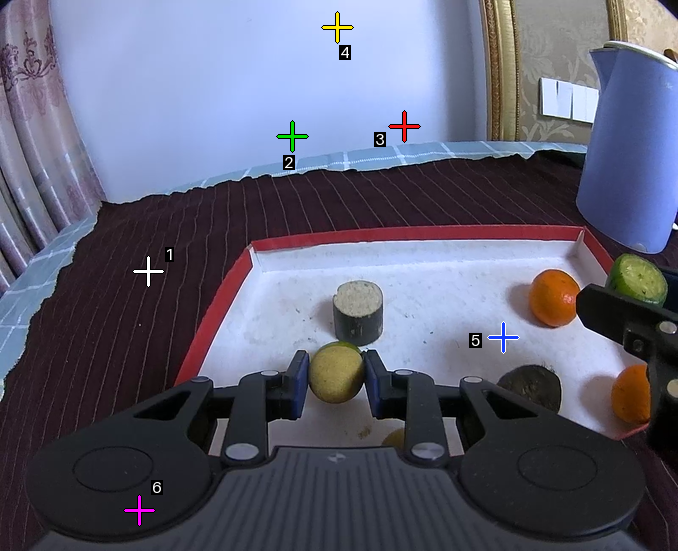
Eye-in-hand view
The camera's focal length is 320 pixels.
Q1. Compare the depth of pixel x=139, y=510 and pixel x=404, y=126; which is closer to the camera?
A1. pixel x=139, y=510

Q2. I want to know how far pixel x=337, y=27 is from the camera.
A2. approx. 54.8 cm

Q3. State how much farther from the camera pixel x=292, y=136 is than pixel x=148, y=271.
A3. approx. 41.8 cm

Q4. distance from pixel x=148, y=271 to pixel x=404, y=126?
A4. approx. 65.5 cm

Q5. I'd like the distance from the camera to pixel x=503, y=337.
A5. approx. 19.6 cm

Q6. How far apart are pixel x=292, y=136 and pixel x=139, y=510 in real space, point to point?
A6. approx. 82.3 cm

